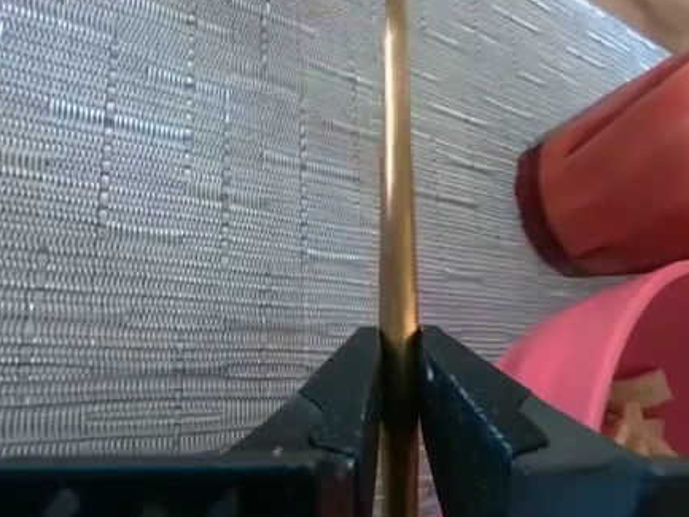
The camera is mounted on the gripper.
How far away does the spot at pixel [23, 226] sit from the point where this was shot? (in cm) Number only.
11.4
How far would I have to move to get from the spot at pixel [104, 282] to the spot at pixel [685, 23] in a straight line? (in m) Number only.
0.420
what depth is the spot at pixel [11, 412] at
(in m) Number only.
0.106
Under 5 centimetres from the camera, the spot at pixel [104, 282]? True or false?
false
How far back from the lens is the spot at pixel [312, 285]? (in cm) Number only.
15.0
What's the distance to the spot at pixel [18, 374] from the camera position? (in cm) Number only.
10.8
